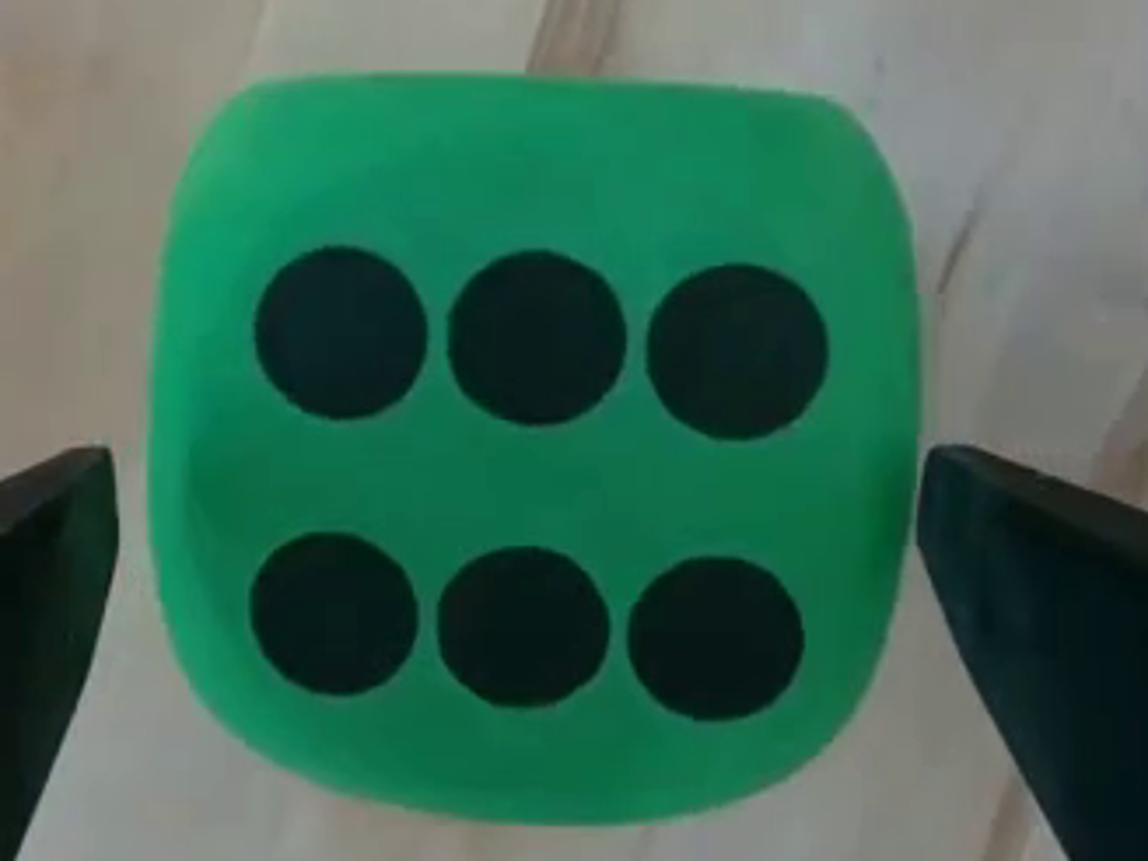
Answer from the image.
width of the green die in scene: 7.5 centimetres
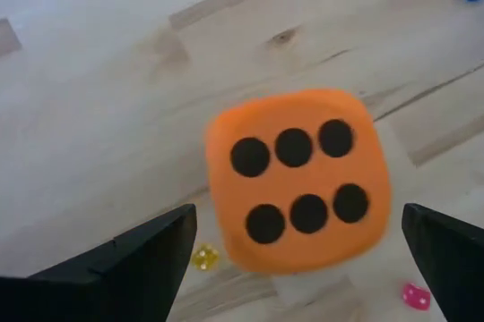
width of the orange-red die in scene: 7.6 centimetres
